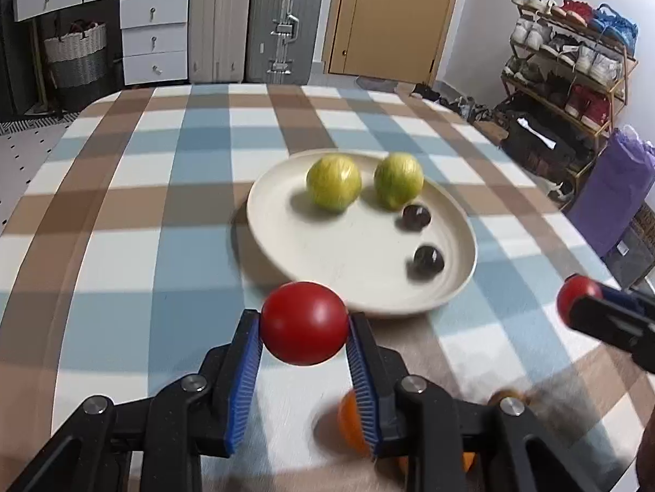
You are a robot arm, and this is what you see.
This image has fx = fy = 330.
1. How much is the width of the red tomato at pixel (305, 318)?
A: 31 millimetres
B: 16 millimetres
A
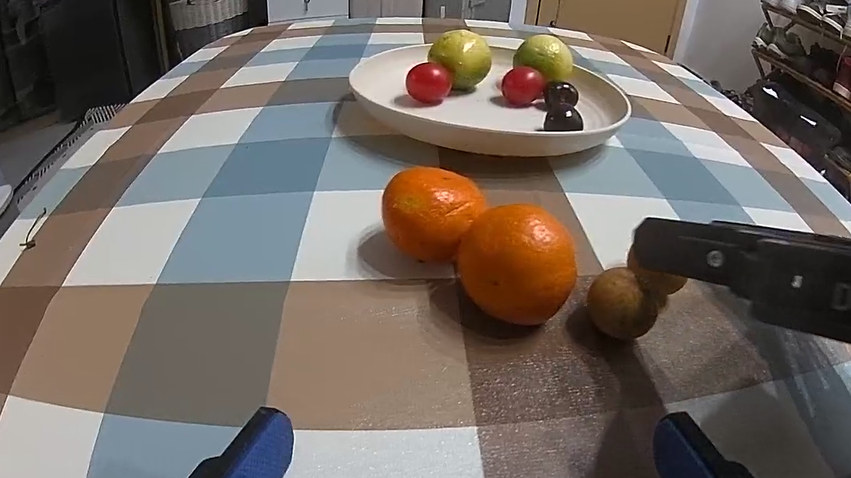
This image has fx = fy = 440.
2. How much is the width of the orange at pixel (518, 253)?
A: 68 millimetres
B: 39 millimetres
B
